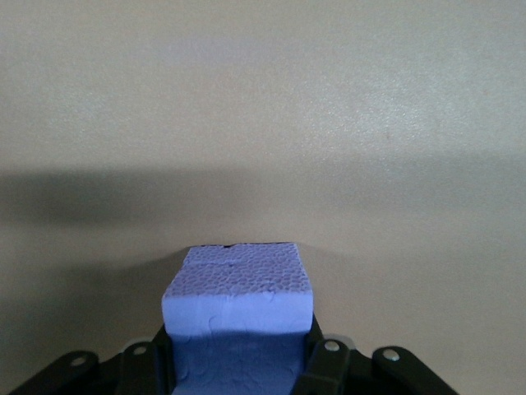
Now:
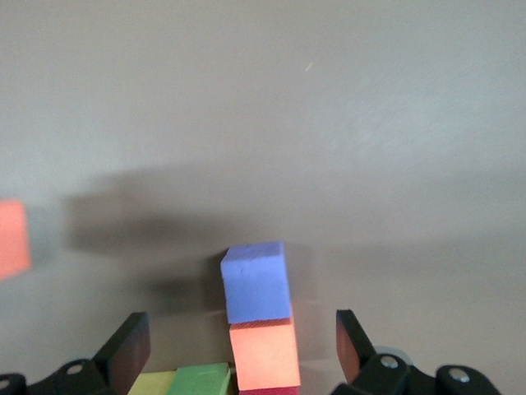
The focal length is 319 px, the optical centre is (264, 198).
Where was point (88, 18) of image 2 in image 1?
out of view
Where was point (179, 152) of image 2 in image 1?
[81, 62]
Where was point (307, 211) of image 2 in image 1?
[334, 208]
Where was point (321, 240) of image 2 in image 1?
[353, 266]
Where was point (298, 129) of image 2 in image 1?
[336, 43]
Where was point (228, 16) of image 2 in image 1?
out of view
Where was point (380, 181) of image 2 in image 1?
[476, 165]
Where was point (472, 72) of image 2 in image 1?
out of view
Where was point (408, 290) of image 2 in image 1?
[491, 361]
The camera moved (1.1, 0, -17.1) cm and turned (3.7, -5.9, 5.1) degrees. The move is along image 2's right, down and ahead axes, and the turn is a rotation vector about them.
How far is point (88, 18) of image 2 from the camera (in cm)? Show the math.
Match in image 1: out of view, so can't triangulate
Depth by eye ≈ 33.7 cm
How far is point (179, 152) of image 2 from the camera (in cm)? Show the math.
Match in image 1: (81, 62)
Lens distortion: small
Without the rotation = (81, 62) rotated by (-3.7, 5.9, -5.1) degrees = (116, 106)
Parallax in x = 116 - 179 = -63 px
Pixels from centre = 116 - 264 = -148 px
Depth = (focal length · move right - pixels from centre · move ahead) / parallax = (319 · 1.1 - (-148) · (-17.1)) / (-63) = (350.9 - 2530.8) / (-63) = -2179.9 / (-63) = 34.6 cm
